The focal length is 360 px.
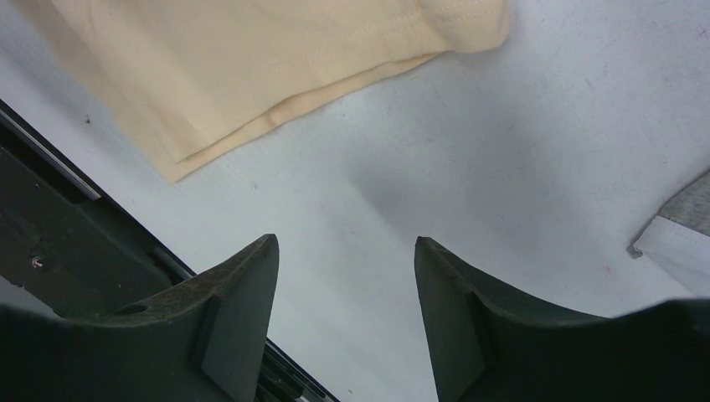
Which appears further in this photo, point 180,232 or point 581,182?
point 180,232

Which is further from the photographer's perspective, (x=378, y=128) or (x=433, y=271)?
(x=378, y=128)

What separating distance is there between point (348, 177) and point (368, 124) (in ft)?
0.105

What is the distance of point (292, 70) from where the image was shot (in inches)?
6.94

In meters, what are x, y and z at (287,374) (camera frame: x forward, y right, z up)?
(0.307, -0.055, -0.148)

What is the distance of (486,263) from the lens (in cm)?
21.0

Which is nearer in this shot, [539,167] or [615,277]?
[539,167]

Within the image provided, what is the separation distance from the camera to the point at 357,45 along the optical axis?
16.5cm

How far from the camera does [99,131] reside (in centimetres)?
21.6

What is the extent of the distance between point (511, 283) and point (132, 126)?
24.0cm

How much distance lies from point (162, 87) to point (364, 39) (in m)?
0.113

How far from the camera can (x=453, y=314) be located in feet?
0.305

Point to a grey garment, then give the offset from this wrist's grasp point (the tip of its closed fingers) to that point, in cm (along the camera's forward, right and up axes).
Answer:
(685,219), offset (1.7, 15.8, 0.9)

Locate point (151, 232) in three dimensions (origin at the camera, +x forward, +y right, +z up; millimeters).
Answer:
(249, -138, -22)

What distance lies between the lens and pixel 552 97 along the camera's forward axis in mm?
160

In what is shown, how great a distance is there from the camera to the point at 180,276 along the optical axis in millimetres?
276

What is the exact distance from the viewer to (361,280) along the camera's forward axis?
0.235 metres

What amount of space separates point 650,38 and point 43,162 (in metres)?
0.348
